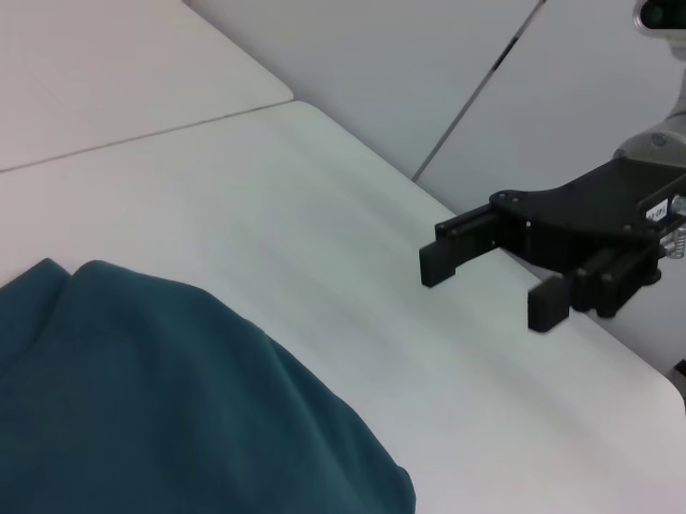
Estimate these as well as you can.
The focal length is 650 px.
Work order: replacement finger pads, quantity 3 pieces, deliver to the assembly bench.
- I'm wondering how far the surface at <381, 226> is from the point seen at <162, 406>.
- 36 cm.
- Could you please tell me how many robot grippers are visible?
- Just one.
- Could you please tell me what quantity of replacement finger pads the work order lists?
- The work order lists 3 pieces.
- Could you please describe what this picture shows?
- A black robot gripper is held above a white tabletop with a dark teal piece of fabric lying on it.
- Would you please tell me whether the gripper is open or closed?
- The gripper is open.
